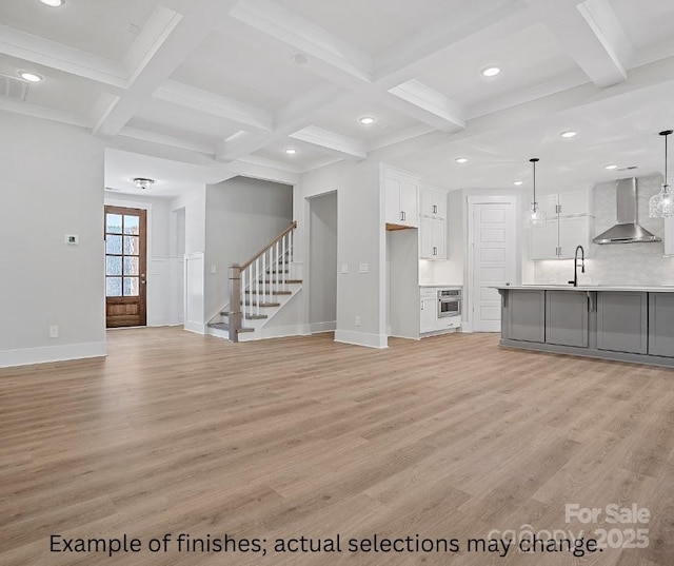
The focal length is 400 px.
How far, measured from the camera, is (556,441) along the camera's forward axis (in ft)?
7.88

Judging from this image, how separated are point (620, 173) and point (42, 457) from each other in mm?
7856

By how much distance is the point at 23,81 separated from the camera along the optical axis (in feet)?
12.8

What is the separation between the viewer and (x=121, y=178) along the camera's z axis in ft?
23.8

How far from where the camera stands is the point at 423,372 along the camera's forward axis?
4211mm

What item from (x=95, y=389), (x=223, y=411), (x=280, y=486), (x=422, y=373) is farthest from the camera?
(x=422, y=373)

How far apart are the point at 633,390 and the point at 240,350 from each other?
4.46 m

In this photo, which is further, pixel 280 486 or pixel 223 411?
pixel 223 411

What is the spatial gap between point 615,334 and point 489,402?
2.81 m

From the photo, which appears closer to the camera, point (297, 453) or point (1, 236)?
point (297, 453)

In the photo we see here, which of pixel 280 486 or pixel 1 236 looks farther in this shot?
pixel 1 236

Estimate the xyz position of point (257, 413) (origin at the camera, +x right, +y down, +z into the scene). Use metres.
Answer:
(-0.57, 0.94, 2.89)

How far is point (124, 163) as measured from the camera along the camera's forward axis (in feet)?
20.9

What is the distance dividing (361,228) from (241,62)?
2.97m

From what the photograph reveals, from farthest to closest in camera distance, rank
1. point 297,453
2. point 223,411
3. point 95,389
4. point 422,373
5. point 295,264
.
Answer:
1. point 295,264
2. point 422,373
3. point 95,389
4. point 223,411
5. point 297,453

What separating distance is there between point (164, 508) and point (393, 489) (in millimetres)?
995

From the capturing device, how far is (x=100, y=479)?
6.35 ft

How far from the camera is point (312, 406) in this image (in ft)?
10.1

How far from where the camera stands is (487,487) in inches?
73.6

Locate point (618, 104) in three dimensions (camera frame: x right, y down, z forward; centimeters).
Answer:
(273, -173, 389)

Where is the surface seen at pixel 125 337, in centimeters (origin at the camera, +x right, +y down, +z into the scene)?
(-364, 94, 693)

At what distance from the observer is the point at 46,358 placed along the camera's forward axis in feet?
15.4

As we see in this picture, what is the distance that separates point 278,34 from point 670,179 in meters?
6.46
